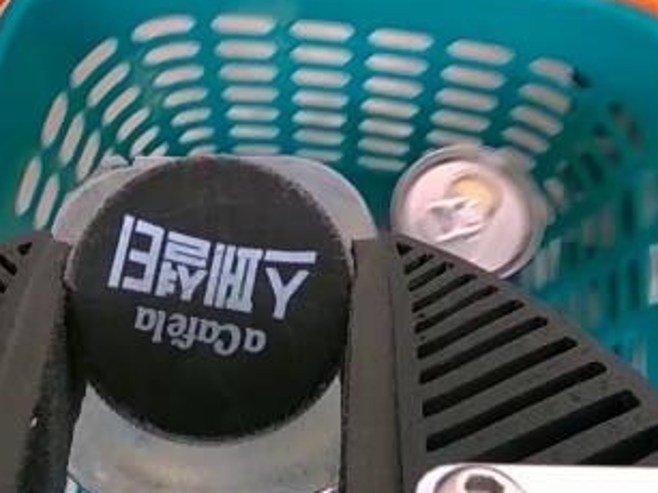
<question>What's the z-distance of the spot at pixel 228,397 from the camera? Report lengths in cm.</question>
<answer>11</answer>
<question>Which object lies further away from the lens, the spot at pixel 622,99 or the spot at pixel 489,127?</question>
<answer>spot at pixel 489,127</answer>
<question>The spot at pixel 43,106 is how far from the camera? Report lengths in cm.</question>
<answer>32</answer>
